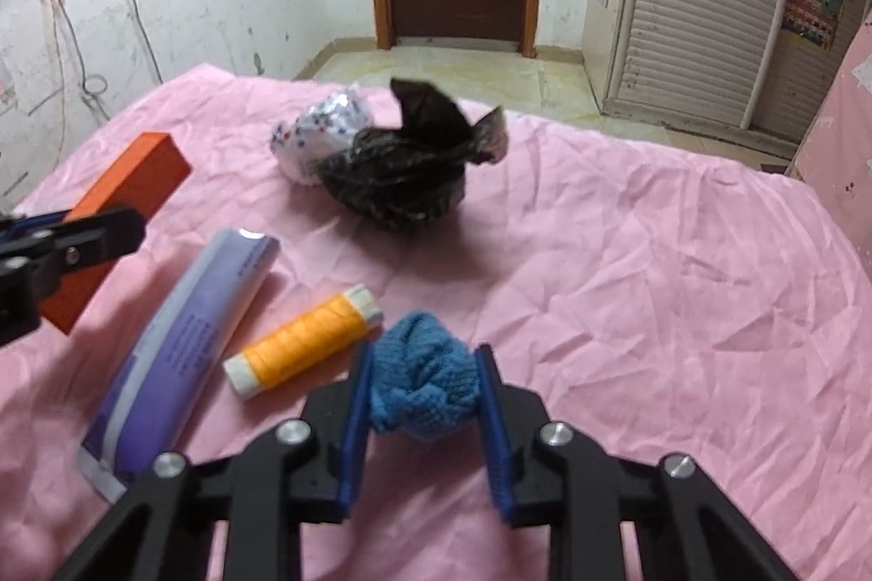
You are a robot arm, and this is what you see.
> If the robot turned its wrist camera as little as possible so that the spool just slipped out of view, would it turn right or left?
Right
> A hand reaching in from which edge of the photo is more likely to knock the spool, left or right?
Left
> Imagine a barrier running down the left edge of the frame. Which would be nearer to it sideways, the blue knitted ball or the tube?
The tube
